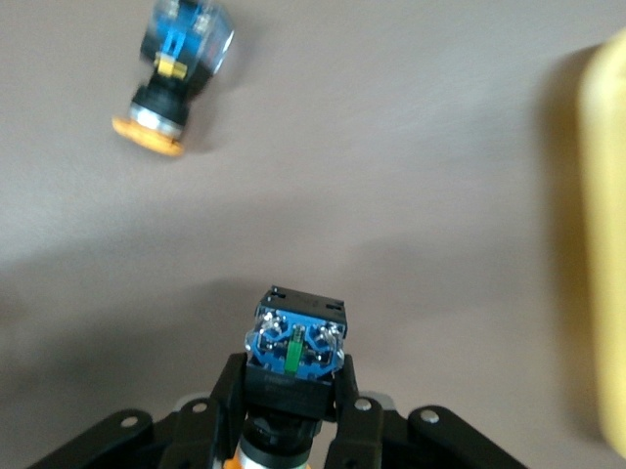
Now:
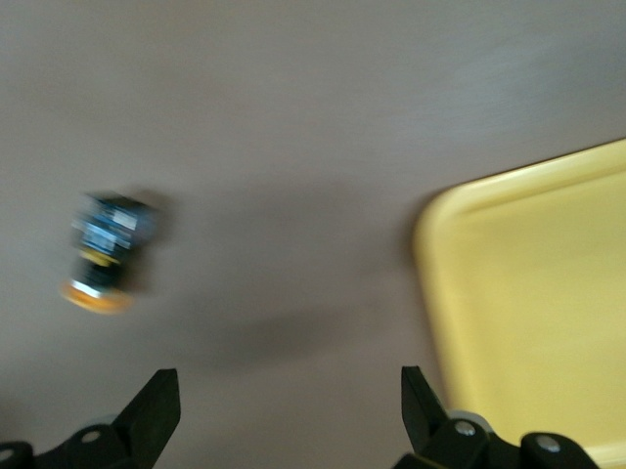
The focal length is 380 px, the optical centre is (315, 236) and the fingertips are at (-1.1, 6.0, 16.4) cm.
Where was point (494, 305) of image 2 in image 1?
out of view
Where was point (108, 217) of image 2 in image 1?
[188, 16]
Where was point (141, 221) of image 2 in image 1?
[218, 29]
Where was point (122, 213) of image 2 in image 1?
[202, 12]
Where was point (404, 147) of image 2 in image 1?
out of view
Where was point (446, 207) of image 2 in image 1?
[612, 61]
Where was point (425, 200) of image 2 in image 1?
[572, 60]
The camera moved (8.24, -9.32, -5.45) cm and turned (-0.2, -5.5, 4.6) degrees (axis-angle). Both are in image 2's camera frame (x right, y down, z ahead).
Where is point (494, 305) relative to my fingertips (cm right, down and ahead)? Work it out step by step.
Same point in image 1: out of view, so can't triangulate
Estimated depth ≈ 26.9 cm
Right of the camera ≈ 12.8 cm
Down from the camera ≈ 5.0 cm
From the fingertips = (right, down, depth) - fingertips = (12.8, 5.0, 26.9) - (-1.1, 6.0, 16.4) = (13.9, -1.0, 10.5) cm
If I closed now, would that point be between the fingertips? no
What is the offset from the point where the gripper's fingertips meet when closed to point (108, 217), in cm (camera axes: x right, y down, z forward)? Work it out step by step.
Same point in image 1: (188, 16)
Lens distortion: small
With the camera's turn undone = (188, 16) rotated by (0.2, 5.5, -4.6) degrees = (211, 30)
Shift in y = 30 - 217 = -187 px
Pixels from centre = 30 - 236 = -206 px
Depth = (focal length · move down - pixels from centre · move ahead) / shift = (380 · (-9.32) - (-206) · (-5.45)) / (-187) = (-3541.6 - 1122.7) / (-187) = -4664.3 / (-187) = 24.9 cm
Right of the camera = (x - centre x) · depth / focal length = (108 - 315) · 24.9 / 380 = -13.6 cm
Down from the camera = (y - centre y) · depth / focal length = (217 - 236) · 24.9 / 380 = -1.2 cm
From the fingertips = (right, down, depth) - fingertips = (-13.6, -1.2, 24.9) - (-1.1, 6.0, 16.4) = (-12.5, -7.2, 8.5) cm
If I closed now, would that point be between the fingertips? no
